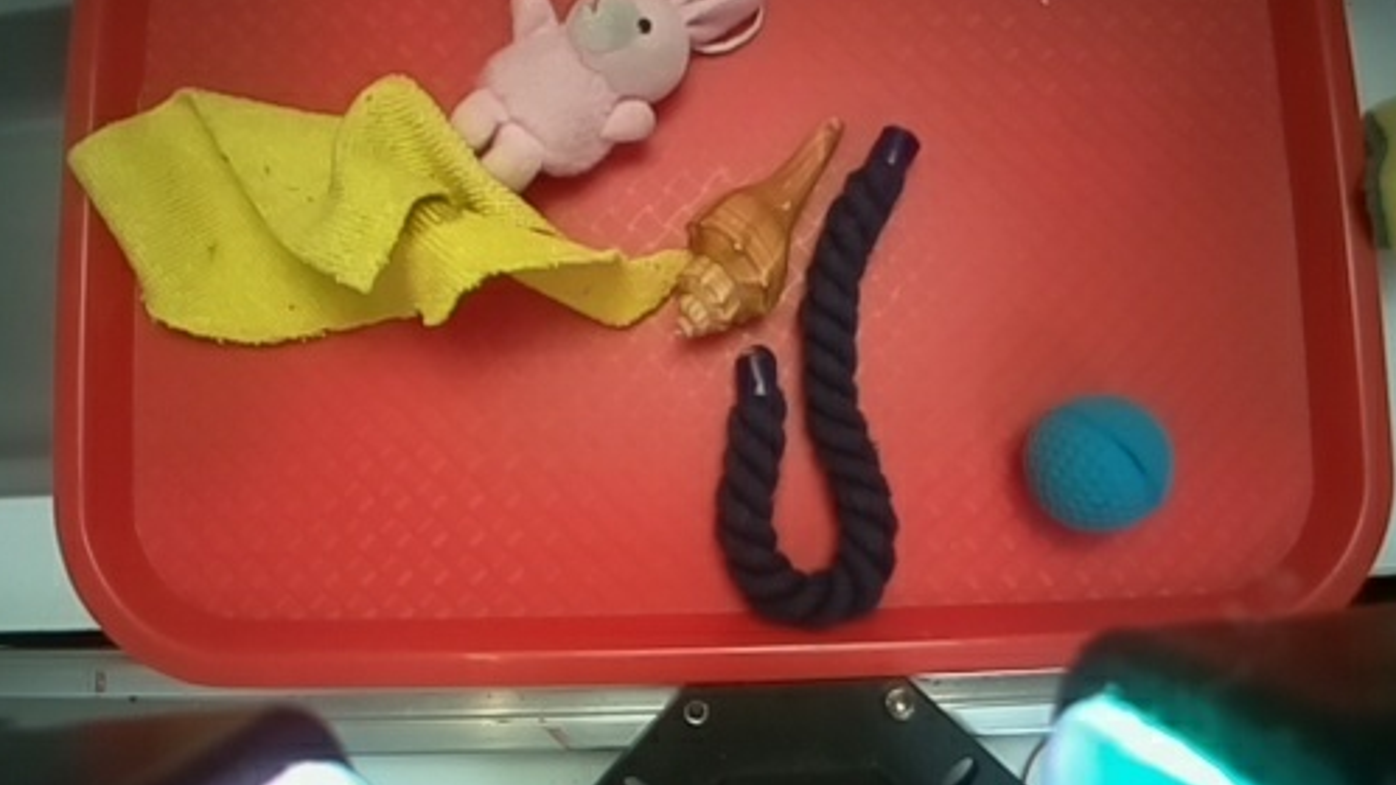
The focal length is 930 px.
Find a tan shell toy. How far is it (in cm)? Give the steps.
Location: (758, 225)
Opposite edges: (705, 207), (792, 240)
Apparent size = √((792 - 705)² + (240 - 207)²) = 93 px
Physical size ≈ 2.8 cm
Depth = focal length × physical size / apparent size = 930 × 2.8 / 93 = 28.0 cm
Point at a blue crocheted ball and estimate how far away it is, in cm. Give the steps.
Location: (1097, 461)
Opposite edges: (1024, 465), (1173, 465)
Apparent size = 1173 - 1024 = 149 px
Physical size ≈ 4.2 cm
Depth = focal length × physical size / apparent size = 930 × 4.2 / 149 = 26.2 cm
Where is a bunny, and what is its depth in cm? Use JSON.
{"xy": [590, 57], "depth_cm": 27.6}
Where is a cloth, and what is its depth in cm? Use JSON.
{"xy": [298, 220], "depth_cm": 28.0}
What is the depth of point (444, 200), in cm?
26.9
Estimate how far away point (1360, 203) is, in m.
0.285
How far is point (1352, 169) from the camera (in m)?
0.285
